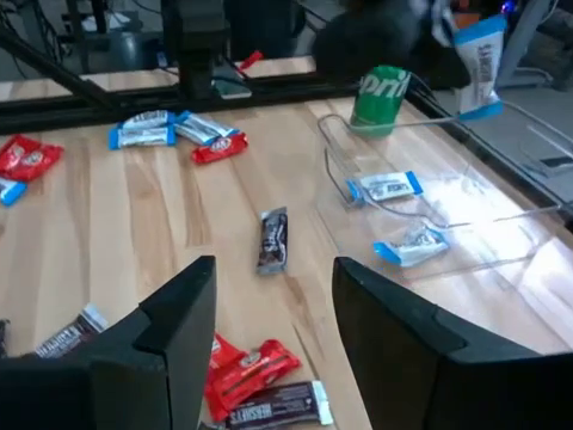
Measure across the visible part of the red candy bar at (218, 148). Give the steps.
True size ≈ 8.1 cm
Edge pixels: (193, 157), (246, 139)
Apparent size = √((246 - 193)² + (157 - 139)²) = 56 px
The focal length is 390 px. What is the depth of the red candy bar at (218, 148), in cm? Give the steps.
Distance from the camera = focal length · true size / apparent size = 390 · 8.1 / 56 = 56.4 cm
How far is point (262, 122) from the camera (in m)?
0.608
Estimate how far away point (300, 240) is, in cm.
42.5
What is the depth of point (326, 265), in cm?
39.9
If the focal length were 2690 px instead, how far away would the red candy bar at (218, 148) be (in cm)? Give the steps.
Distance from the camera = focal length · true size / apparent size = 2690 · 8.1 / 56 = 389.1 cm
